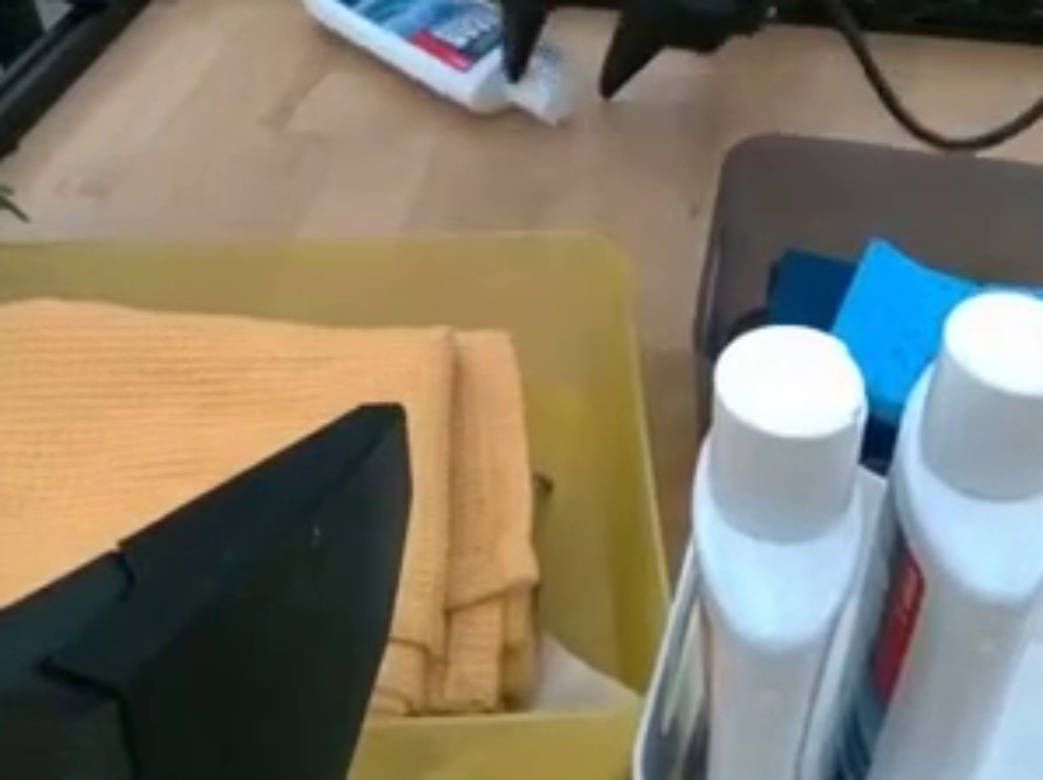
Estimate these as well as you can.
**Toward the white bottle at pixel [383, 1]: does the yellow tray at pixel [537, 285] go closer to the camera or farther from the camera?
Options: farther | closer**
farther

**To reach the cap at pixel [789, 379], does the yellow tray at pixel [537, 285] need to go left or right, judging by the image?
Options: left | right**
right

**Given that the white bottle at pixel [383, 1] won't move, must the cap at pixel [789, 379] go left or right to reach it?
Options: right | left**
left

